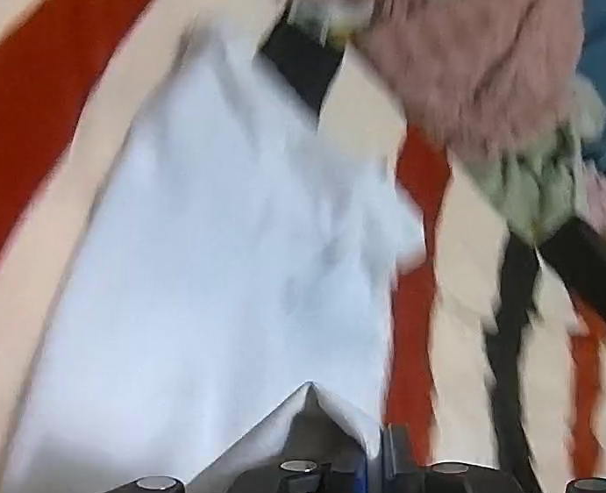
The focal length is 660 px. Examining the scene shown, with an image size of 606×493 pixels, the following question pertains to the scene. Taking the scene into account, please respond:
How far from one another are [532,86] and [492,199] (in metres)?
0.270

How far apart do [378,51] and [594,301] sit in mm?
790

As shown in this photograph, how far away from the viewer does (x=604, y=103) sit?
1.876 meters

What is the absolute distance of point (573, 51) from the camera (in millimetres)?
1291

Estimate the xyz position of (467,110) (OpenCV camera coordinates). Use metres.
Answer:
(0.329, -0.279, 1.273)

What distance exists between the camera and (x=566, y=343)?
0.815 metres

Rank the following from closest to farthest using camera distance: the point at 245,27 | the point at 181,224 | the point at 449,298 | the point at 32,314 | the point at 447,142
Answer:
1. the point at 32,314
2. the point at 181,224
3. the point at 245,27
4. the point at 449,298
5. the point at 447,142

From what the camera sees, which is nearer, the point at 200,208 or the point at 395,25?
the point at 200,208

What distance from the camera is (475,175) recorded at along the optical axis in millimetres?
1395

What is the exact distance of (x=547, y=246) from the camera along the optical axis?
1395 mm

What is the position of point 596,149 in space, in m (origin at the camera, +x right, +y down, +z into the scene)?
(0.964, -0.331, 1.991)

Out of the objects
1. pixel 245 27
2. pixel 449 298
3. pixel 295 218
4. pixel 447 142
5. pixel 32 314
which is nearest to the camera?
pixel 32 314

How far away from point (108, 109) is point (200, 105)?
0.082 metres

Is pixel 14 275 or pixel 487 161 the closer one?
pixel 14 275

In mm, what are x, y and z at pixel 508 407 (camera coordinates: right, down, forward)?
(212, 168, 643)

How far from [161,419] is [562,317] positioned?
68.4 centimetres

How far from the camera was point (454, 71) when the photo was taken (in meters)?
1.171

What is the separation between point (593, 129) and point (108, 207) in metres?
1.699

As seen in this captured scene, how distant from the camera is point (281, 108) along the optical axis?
1.743 feet

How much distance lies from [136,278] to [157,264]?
0.019 meters

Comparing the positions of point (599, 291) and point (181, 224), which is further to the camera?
point (599, 291)

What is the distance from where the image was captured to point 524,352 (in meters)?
0.723

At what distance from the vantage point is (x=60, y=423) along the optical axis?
256 mm
